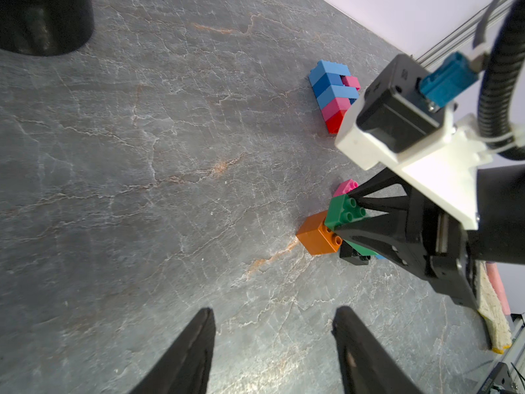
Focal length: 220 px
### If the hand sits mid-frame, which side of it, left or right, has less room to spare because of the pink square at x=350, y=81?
right

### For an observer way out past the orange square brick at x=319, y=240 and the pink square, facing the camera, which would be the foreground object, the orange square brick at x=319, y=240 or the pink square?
the pink square

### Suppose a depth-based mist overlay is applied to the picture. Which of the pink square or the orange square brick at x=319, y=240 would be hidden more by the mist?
the pink square

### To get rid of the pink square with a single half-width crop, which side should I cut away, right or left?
right

